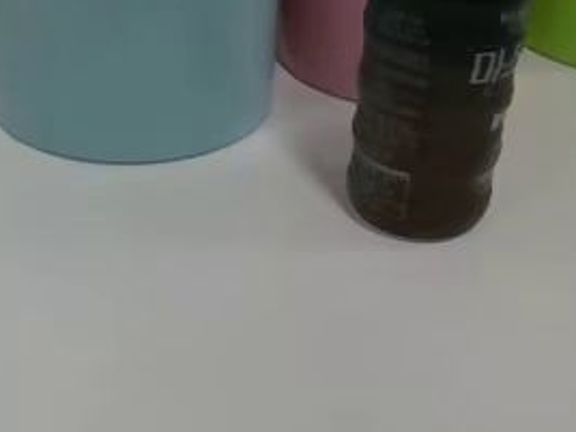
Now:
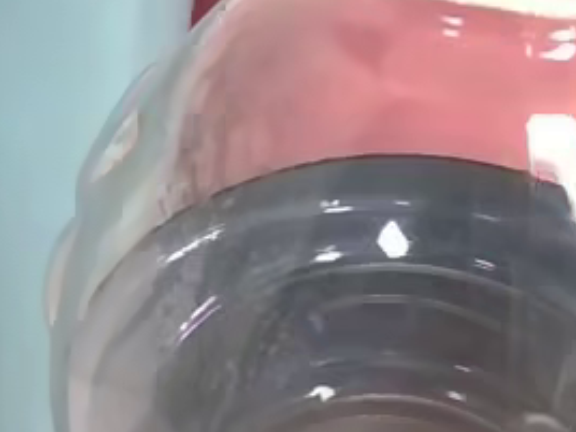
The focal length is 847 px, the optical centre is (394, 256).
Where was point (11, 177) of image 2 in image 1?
out of view
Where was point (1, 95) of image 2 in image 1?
out of view
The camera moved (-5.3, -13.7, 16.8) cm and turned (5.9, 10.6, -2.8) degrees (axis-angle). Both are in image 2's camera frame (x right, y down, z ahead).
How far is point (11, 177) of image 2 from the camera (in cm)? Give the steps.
Match in image 1: out of view, so can't triangulate
Estimated depth ≈ 16.1 cm
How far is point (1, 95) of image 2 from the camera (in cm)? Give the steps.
Match in image 1: out of view, so can't triangulate
Estimated depth ≈ 15.0 cm
